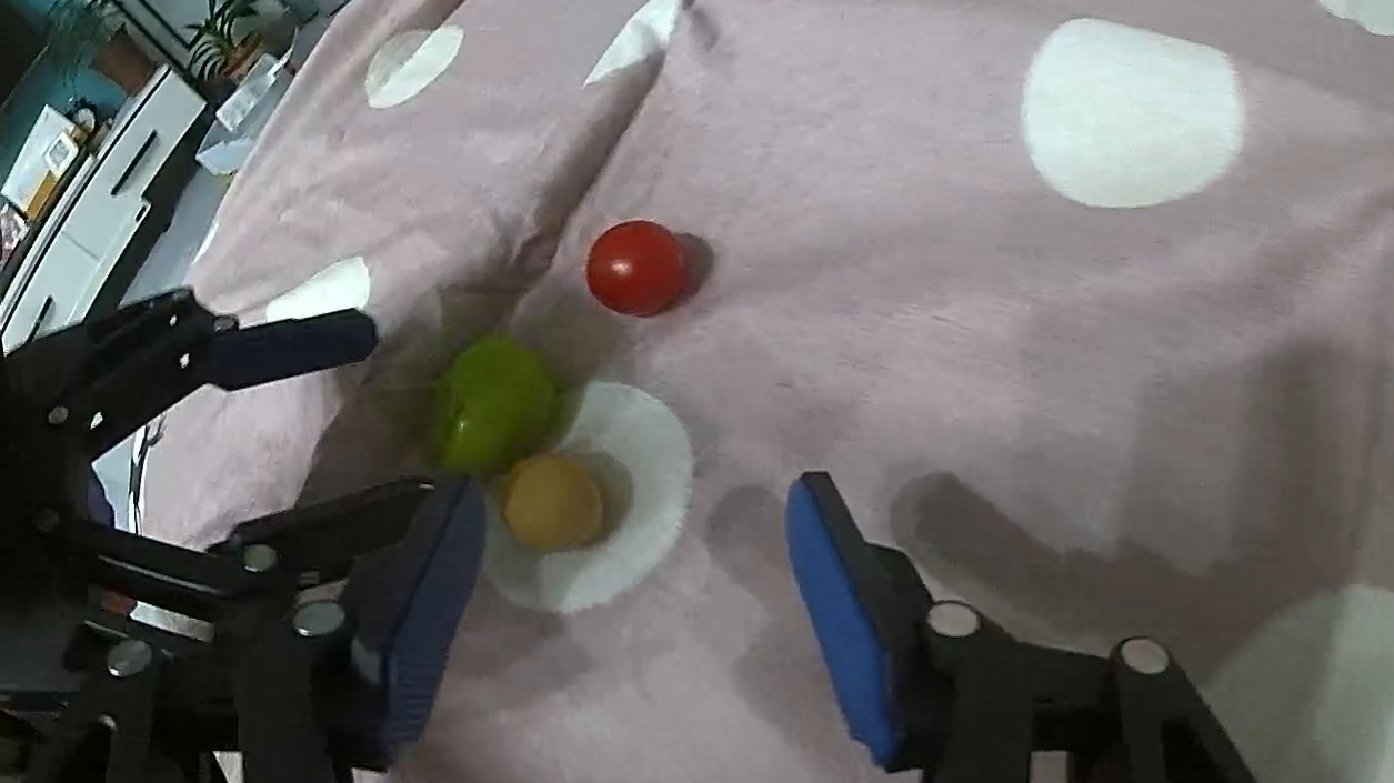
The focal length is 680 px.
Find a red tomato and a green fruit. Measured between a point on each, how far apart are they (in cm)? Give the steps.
Red tomato: pixel (637, 268), depth ≈ 19.5 cm
Green fruit: pixel (492, 403), depth ≈ 18.3 cm
Gap in the image plane ≈ 5.5 cm
Depth gap = 19.5 - 18.3 = 1.2 cm
Distance = √(gap in the image plane² + depth gap²) = √(5.5² + 1.2²) = 5.6 cm
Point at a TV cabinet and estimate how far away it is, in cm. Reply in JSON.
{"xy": [118, 168], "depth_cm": 149.4}
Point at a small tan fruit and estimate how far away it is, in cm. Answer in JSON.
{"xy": [553, 503], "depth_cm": 16.6}
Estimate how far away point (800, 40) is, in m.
0.21
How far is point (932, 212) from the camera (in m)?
0.18
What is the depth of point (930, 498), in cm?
14.3
